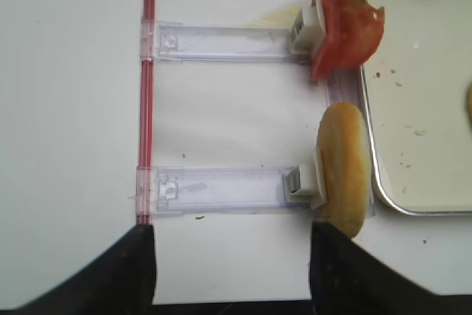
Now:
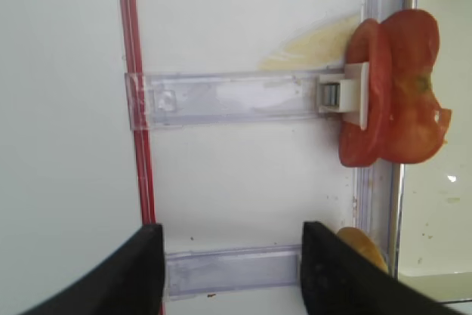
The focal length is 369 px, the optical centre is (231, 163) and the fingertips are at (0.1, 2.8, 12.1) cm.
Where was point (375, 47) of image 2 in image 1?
out of view
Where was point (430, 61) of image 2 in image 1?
out of view
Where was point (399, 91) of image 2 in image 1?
[346, 14]
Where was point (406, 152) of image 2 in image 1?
[361, 51]
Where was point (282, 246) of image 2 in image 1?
[269, 168]
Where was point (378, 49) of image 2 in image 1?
out of view
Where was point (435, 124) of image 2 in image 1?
[375, 20]
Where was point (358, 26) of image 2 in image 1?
out of view
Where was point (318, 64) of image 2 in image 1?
[287, 26]
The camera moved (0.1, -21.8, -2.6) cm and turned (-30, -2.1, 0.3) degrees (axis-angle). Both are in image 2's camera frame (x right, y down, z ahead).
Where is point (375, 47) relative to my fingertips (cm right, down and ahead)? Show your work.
Same point in image 1: out of view, so can't triangulate
Depth by eye ≈ 21.9 cm
Right of the camera = (x - centre x) * depth / focal length = (375 - 231) * 21.9 / 369 = 8.5 cm
Down from the camera = (y - centre y) * depth / focal length = (47 - 163) * 21.9 / 369 = -6.9 cm
Offset = (right, down, depth) - fingertips = (8.5, -6.9, 21.9) - (0.1, 2.8, 12.1) = (8.4, -9.7, 9.8) cm
If I closed now, would that point be between the fingertips? no
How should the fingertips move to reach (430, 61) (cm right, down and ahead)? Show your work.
Same point in image 1: out of view, so can't triangulate
Depth by eye ≈ 21.1 cm
Right of the camera ≈ 11.2 cm
Down from the camera ≈ -5.8 cm
Offset = (right, down, depth) - fingertips = (11.2, -5.8, 21.1) - (0.1, 2.8, 12.1) = (11.1, -8.6, 9.0) cm
If I closed now, would that point be between the fingertips? no
